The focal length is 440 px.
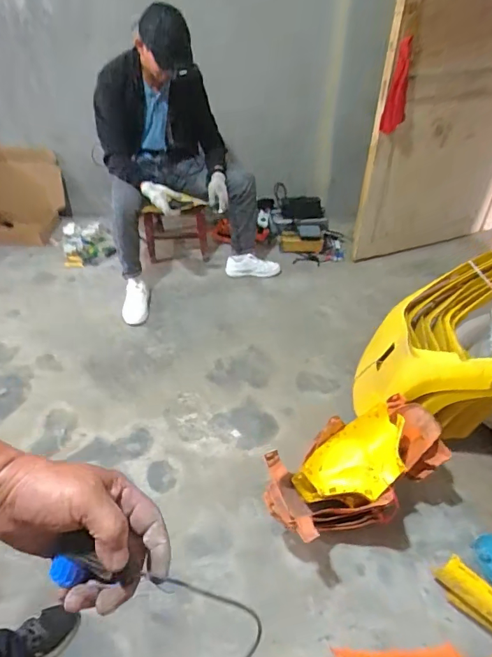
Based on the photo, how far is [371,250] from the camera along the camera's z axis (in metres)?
2.098

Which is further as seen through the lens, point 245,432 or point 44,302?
point 44,302

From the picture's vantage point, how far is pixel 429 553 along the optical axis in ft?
3.871

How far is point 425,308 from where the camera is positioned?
137.0 centimetres

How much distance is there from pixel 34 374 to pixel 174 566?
2.974ft

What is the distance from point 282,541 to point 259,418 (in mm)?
387

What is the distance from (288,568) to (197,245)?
1597 millimetres

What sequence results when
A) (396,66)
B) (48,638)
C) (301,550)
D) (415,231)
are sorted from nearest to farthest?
(48,638)
(301,550)
(396,66)
(415,231)

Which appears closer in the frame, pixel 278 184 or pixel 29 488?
pixel 29 488

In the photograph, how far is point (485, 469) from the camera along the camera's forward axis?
1305mm

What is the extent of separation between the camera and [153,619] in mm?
1065

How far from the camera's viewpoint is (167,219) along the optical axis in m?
2.221

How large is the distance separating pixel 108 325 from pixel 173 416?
587mm

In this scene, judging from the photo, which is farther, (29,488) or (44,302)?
(44,302)

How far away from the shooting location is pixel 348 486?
1095 mm

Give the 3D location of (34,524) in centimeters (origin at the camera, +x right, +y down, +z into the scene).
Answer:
(-14.8, 13.7, 31.0)

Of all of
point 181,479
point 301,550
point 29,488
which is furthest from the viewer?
point 181,479

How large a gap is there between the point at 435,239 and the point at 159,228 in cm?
136.5

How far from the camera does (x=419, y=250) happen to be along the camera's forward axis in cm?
218.2

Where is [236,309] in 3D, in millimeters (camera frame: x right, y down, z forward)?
(-40, -81, 1922)

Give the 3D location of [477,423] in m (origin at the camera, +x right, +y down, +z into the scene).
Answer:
(0.696, 0.284, 1.332)

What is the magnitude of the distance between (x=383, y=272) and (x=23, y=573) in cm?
180.8

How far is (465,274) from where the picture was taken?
4.399ft
